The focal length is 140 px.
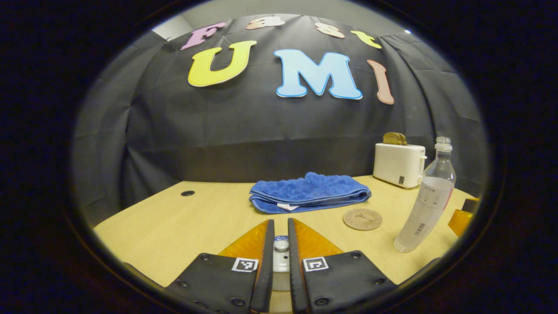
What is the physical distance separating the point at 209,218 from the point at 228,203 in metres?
0.094

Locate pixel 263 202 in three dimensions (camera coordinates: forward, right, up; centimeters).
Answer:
(35.7, -4.2, -12.7)

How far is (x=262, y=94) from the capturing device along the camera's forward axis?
50.2cm

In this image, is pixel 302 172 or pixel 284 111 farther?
pixel 302 172

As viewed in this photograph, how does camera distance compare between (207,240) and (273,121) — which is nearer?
(207,240)

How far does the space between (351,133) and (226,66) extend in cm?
65.9

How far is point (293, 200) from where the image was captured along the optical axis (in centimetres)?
35.3

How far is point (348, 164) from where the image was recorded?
22.26 inches

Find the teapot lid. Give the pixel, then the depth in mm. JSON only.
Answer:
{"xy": [281, 246], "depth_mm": 85}

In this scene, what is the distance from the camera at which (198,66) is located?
1.452ft

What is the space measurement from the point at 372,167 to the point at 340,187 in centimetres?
32.2

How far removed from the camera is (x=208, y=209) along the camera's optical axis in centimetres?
34.3

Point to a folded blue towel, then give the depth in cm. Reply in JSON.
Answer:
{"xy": [309, 192], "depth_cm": 39.0}

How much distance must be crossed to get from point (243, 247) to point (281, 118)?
0.511 metres

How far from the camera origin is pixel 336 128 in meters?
0.534

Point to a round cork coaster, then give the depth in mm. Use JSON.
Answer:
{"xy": [362, 219], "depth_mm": 254}

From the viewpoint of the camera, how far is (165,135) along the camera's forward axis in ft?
1.602

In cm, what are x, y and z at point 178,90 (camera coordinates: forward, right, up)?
(45.3, -47.9, 37.9)

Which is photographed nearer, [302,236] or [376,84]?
[302,236]

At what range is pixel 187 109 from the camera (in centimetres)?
48.2
